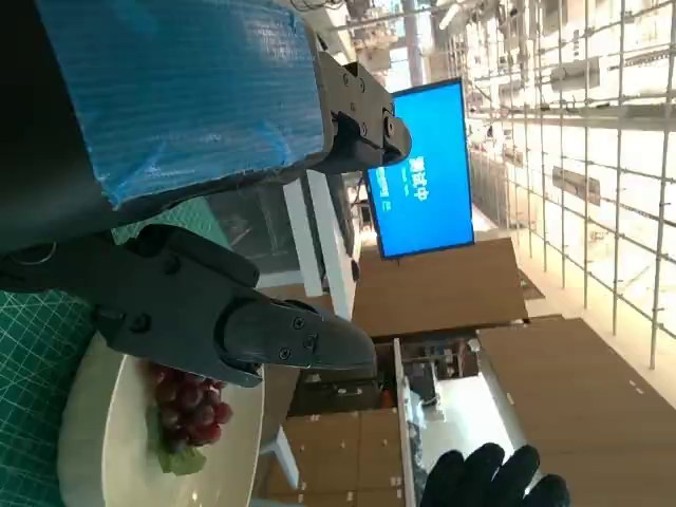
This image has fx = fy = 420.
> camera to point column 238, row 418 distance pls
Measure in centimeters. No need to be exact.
44 cm.
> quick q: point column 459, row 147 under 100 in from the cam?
Yes.
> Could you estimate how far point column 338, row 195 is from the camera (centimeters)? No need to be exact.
145 cm.
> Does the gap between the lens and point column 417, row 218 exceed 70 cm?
Yes.
